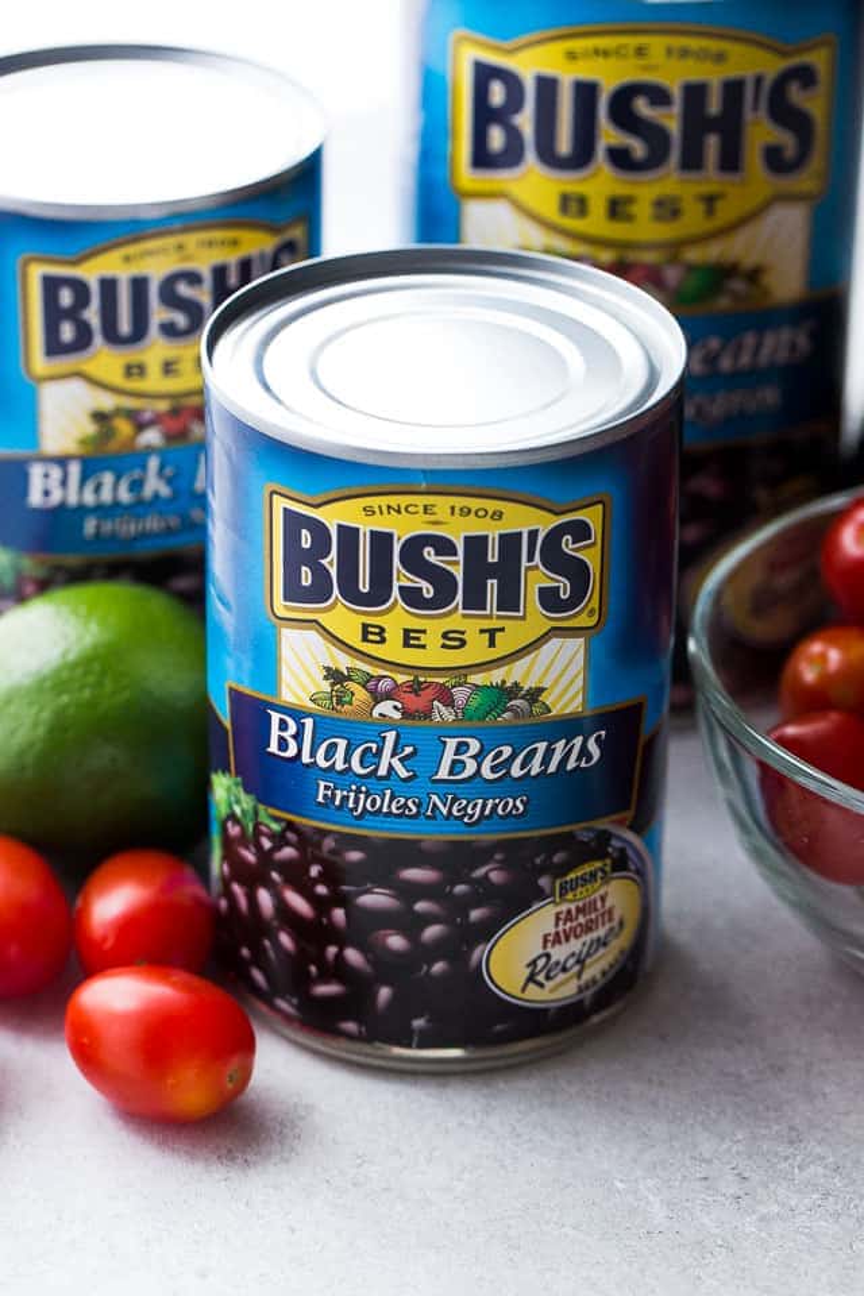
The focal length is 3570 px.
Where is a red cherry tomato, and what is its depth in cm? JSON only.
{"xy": [161, 1042], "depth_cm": 56.3}
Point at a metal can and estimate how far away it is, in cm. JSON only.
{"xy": [440, 647], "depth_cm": 55.1}
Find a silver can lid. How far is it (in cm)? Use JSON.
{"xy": [443, 357], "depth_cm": 57.1}
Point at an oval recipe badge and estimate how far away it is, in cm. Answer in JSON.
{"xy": [567, 938], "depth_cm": 58.4}
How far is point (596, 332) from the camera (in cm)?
57.9
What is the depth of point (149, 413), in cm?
63.2
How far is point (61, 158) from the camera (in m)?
0.63
